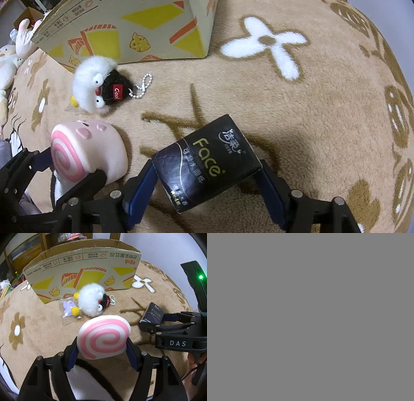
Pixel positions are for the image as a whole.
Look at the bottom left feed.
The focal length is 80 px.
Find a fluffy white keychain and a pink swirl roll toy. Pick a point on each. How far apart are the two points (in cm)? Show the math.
Fluffy white keychain: at (90, 300), depth ~ 12.4 cm
Pink swirl roll toy: at (104, 336), depth ~ 9.1 cm
Gap across the image ~ 5.3 cm
Depth gap = 12.4 - 9.1 = 3.3 cm
Straight-line distance = sqrt(gap across the image**2 + depth gap**2) = sqrt(5.3**2 + 3.3**2) = 6.2 cm
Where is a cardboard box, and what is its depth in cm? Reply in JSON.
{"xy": [82, 273], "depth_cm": 13.0}
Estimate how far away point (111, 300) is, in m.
0.18
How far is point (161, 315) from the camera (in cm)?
14.0
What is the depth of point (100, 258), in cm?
10.8
